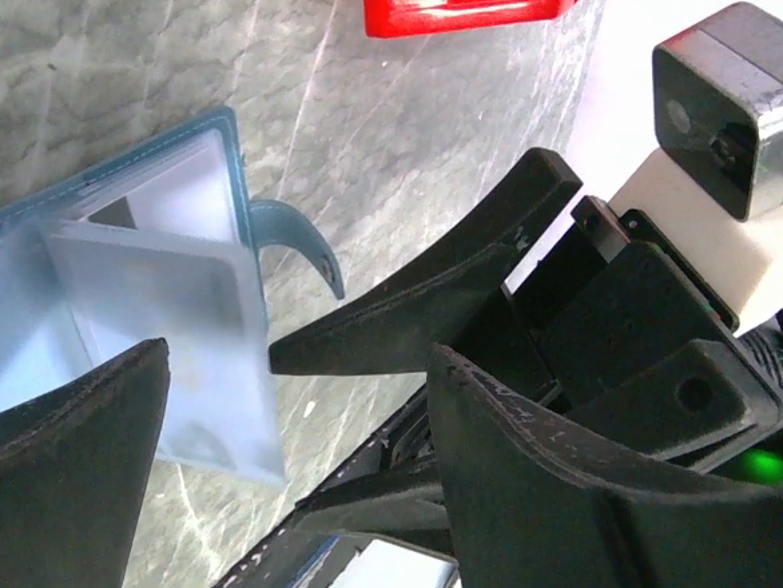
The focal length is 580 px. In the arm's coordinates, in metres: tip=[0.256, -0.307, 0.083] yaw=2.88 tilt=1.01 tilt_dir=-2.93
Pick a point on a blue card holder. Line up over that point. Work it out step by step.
Blue card holder: pixel (110, 265)
Where the gripper would land: (125, 280)
Offset right in the picture ≈ -0.018 m
Offset up in the picture ≈ 0.018 m
Picture right, in the arm's axes = (cos(yaw), sin(yaw)) = (cos(2.88), sin(2.88)) = (-0.966, 0.259)
Picture up, in the arm's axes = (-sin(yaw), cos(yaw)) = (-0.259, -0.966)
Move = offset right × picture right + offset up × picture up = -0.018 × (-0.966, 0.259) + 0.018 × (-0.259, -0.966) = (0.013, -0.022) m
Goal = tip + move = (0.256, -0.307) + (0.013, -0.022) = (0.269, -0.329) m
Length of the move = √(0.013² + (-0.022)²) = 0.026 m
Lined up before the move (within 0.02 m)? 0.026 ≥ 0.02, so no
